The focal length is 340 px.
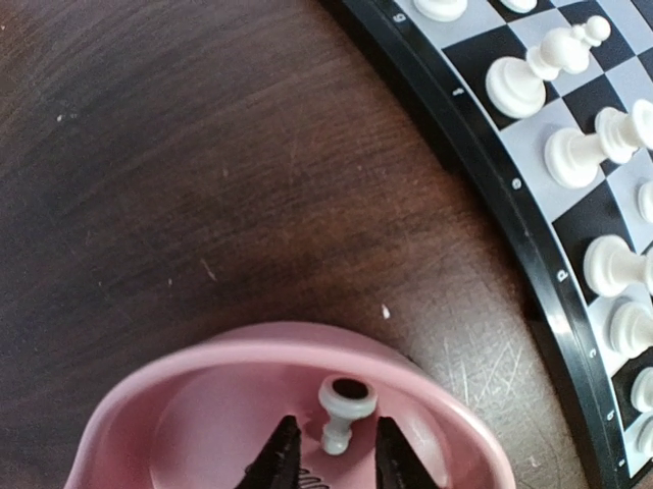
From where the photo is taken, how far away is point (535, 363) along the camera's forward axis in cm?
10.7

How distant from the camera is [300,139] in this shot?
106 mm

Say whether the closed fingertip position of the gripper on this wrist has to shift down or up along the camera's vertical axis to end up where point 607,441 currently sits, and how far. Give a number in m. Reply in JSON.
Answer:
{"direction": "down", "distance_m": 0.020}

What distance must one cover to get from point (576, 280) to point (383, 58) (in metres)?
0.09

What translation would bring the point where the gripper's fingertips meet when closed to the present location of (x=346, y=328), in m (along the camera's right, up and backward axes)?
(0.002, 0.030, -0.013)

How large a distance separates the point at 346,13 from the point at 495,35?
0.05 m

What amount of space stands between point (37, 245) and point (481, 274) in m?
0.17

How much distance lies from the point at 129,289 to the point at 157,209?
0.03 m

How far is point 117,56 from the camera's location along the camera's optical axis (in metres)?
0.11

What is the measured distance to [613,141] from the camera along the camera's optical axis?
2.49 inches

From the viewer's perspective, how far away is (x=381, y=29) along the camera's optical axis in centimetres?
9.1

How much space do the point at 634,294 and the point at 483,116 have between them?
0.08 meters

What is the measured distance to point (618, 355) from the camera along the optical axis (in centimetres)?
9.1

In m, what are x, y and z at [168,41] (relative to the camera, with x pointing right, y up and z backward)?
(-0.065, 0.084, -0.106)

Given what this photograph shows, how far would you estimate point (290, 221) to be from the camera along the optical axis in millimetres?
106

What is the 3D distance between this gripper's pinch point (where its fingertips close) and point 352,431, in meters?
0.004

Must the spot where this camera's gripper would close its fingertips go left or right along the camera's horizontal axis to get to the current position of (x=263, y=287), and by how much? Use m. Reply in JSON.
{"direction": "left", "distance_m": 0.024}

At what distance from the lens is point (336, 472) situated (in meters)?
0.10

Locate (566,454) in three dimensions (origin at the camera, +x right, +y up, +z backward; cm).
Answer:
(9.9, -8.6, -10.7)

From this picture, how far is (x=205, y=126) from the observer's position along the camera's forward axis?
106 millimetres

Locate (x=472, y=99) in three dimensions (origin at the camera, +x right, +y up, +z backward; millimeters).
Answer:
(41, 47, -90)

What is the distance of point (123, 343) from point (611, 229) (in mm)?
175
